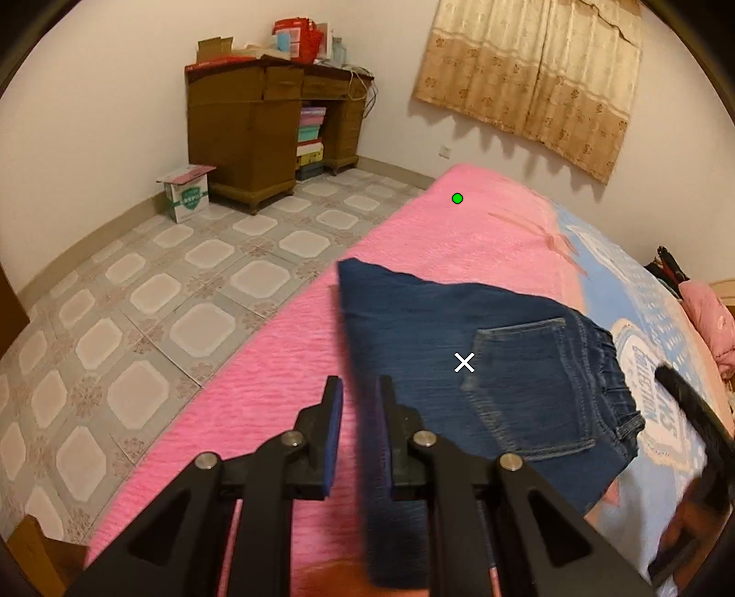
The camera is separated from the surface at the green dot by 516 mm.
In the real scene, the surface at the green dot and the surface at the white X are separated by 440 mm, point to point.
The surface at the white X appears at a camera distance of 189 mm.
